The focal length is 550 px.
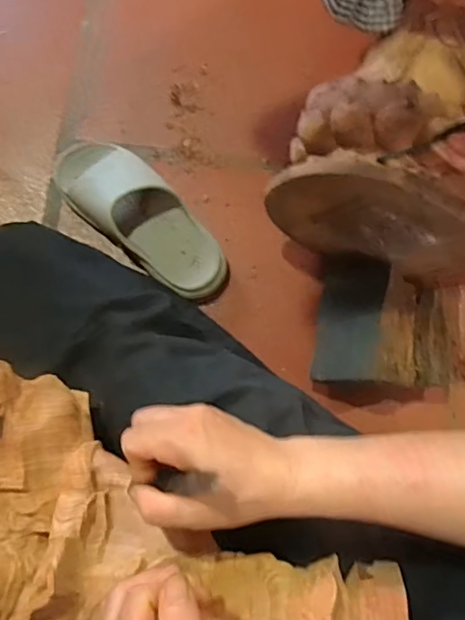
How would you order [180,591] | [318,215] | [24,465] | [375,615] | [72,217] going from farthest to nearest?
1. [72,217]
2. [318,215]
3. [24,465]
4. [375,615]
5. [180,591]

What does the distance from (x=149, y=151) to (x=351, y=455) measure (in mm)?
494

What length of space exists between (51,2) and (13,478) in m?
0.66

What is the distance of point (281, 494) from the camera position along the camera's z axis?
0.36 m

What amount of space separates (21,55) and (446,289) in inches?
25.74

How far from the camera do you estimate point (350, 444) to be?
1.253 ft

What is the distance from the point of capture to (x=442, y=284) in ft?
2.32

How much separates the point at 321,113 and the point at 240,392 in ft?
0.95

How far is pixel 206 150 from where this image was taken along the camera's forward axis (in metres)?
0.72

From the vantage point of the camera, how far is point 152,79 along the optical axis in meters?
0.74

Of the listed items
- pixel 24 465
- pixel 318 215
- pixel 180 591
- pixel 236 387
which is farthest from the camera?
pixel 318 215

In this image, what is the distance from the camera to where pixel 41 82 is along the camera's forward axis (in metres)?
0.74

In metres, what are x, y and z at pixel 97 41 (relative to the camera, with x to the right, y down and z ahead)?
(-0.193, -0.385, 0.761)

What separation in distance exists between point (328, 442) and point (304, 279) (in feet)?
1.03

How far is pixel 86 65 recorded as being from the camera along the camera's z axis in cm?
75.1

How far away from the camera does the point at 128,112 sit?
72.3cm

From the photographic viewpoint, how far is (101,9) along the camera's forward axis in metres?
0.77

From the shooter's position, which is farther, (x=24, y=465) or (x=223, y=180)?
(x=223, y=180)

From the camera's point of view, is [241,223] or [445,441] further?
[241,223]

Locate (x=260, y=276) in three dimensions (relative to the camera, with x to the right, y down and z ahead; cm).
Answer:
(3.5, -4.3, 68.2)

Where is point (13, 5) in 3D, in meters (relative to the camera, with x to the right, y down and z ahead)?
(-0.310, -0.431, 0.744)

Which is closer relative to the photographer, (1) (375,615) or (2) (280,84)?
(1) (375,615)

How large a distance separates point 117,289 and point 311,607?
1.158 feet
